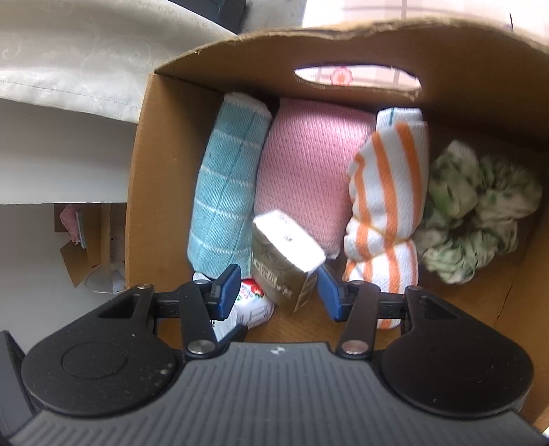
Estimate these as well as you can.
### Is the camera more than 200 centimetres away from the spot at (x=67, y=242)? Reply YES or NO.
NO

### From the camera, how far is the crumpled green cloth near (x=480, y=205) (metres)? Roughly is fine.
0.11 metres

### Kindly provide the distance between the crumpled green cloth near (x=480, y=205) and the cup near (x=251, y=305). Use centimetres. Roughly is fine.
17 centimetres

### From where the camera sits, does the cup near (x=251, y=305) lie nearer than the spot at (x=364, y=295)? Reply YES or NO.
NO

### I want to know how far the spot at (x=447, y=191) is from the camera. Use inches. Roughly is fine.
5 inches

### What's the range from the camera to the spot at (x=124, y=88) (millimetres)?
412 millimetres

